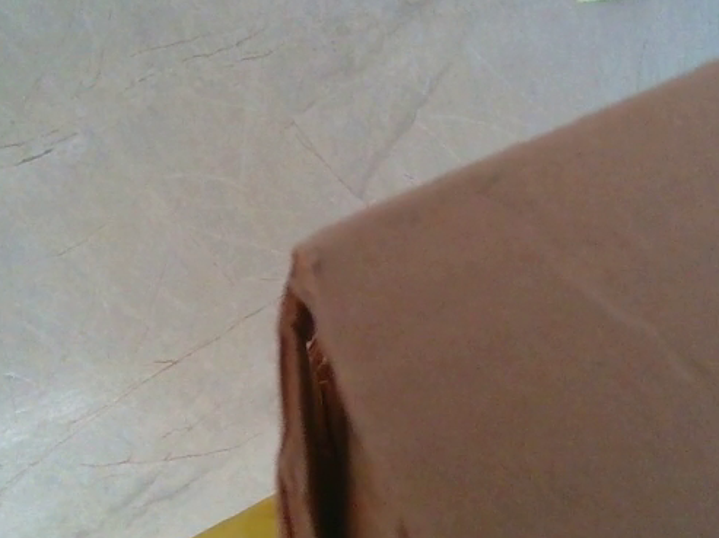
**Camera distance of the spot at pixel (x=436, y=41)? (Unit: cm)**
23

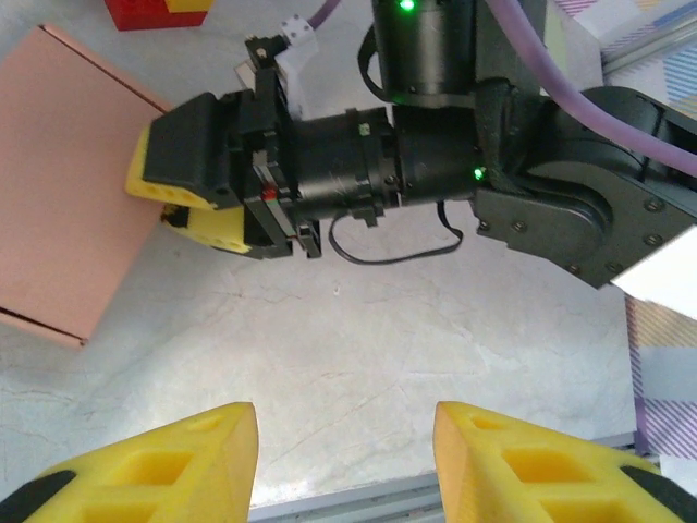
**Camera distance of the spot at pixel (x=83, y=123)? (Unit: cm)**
24

